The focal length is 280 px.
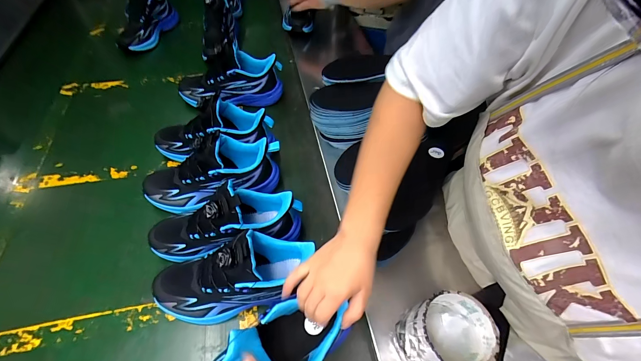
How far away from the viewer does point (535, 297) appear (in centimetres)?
22.6

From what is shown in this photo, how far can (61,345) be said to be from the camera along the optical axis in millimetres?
403

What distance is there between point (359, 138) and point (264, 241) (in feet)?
1.000

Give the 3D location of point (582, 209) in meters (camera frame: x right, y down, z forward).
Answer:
(0.186, 0.020, 0.201)

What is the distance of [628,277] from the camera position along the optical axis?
0.179 m

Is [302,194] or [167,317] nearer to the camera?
[167,317]

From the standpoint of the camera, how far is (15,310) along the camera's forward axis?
427 millimetres

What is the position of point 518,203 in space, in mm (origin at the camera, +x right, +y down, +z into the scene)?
(166, 19, 236)

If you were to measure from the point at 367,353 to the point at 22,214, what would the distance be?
0.638 metres

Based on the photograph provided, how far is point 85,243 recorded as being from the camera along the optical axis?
19.26 inches

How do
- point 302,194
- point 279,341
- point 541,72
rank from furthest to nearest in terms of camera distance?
point 302,194
point 279,341
point 541,72

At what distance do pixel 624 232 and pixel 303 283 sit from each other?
28.1cm

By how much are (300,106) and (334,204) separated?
0.266 meters

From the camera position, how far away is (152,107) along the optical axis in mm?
682

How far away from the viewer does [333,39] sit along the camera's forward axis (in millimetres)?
1127

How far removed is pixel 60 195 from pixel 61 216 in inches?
2.02

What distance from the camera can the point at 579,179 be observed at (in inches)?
7.81

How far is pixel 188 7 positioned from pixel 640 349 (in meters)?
1.188

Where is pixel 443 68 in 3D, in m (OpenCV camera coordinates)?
(0.109, -0.100, 0.252)

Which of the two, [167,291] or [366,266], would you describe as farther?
[167,291]

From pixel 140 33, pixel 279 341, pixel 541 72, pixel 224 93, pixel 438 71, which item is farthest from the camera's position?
pixel 140 33

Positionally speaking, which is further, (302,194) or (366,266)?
(302,194)

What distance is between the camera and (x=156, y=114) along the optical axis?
26.63 inches
